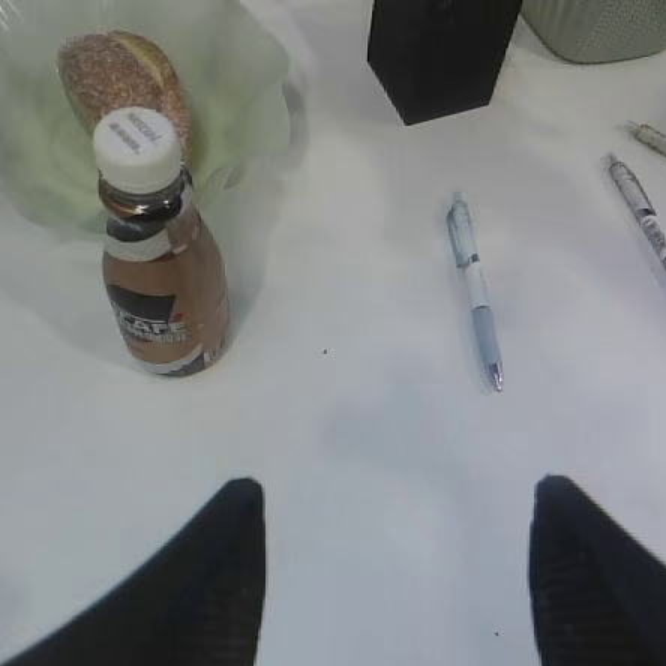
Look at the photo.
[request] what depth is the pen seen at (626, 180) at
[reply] 20.9 inches
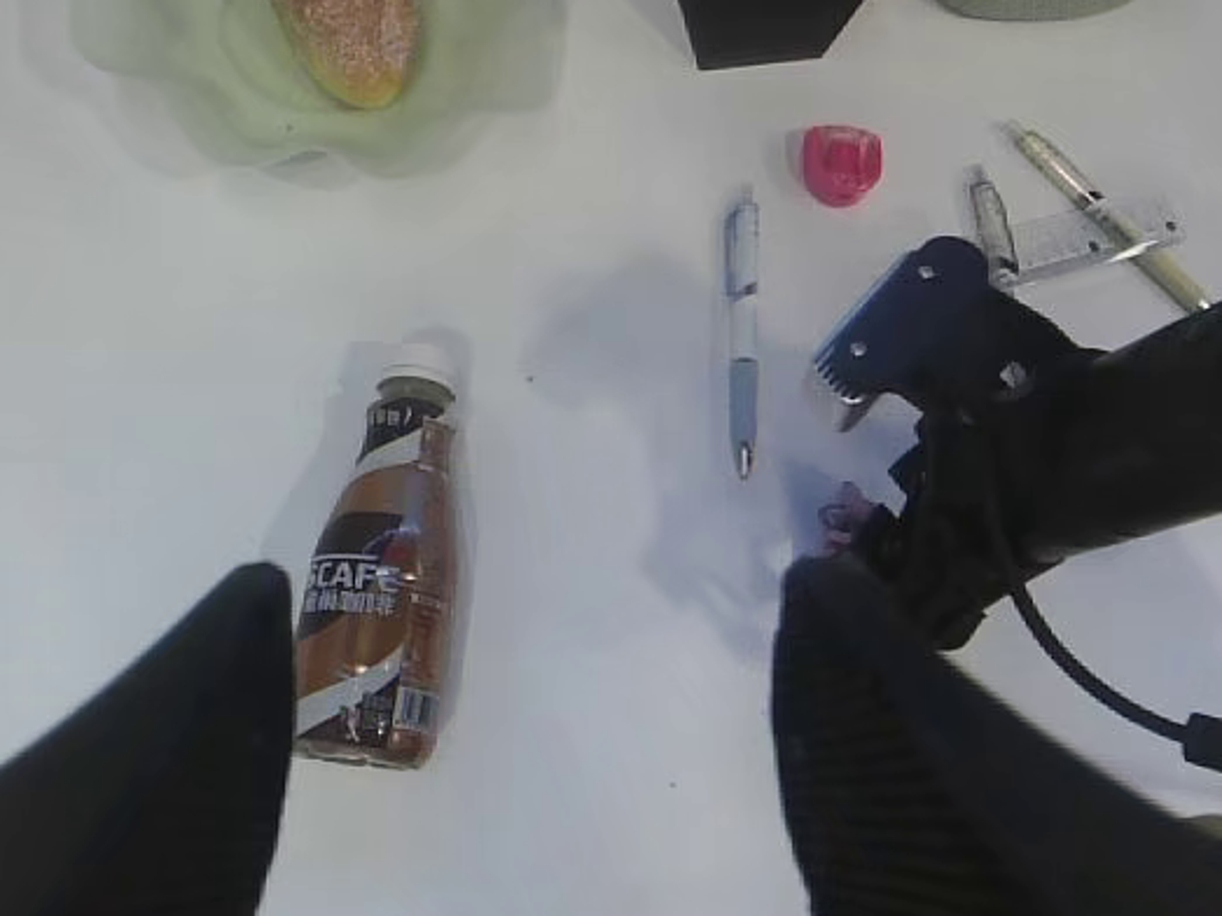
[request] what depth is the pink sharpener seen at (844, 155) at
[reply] 22.5 inches
